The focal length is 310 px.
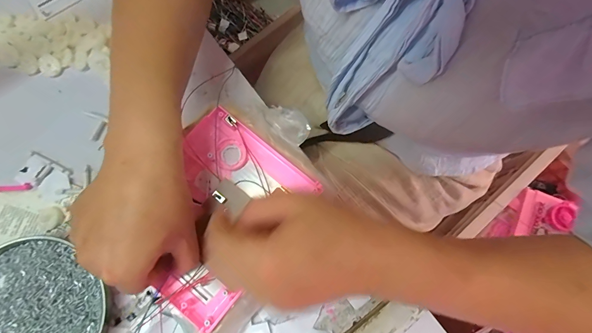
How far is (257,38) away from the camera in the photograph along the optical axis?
0.64 m

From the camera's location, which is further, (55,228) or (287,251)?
(55,228)

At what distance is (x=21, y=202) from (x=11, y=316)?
0.356 feet

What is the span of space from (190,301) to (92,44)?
11.95 inches

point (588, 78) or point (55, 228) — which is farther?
point (55, 228)

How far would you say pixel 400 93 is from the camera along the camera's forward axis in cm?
25.9

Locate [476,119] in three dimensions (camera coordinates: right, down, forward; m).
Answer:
(0.132, -0.034, 0.231)

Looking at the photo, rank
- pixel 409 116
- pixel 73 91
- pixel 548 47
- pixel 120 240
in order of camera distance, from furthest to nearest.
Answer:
1. pixel 73 91
2. pixel 409 116
3. pixel 120 240
4. pixel 548 47

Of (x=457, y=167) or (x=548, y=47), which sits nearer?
(x=548, y=47)

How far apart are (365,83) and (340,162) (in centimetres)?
15.4

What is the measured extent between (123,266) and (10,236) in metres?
0.20

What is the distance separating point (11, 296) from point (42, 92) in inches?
8.36

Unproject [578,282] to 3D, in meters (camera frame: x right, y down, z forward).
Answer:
(0.185, 0.076, 0.208)

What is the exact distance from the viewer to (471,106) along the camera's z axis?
220 millimetres

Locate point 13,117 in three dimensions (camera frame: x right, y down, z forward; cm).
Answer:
(-30.6, -5.3, 33.1)

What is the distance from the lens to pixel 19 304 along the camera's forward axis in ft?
0.92

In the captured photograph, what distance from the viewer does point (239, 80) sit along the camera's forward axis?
1.175 ft

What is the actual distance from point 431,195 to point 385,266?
0.809 feet

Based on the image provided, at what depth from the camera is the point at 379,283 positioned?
0.663ft

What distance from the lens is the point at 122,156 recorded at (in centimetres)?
20.9

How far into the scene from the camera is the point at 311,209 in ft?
0.66

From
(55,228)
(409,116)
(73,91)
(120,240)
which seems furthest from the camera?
(73,91)

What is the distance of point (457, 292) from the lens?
19.8cm
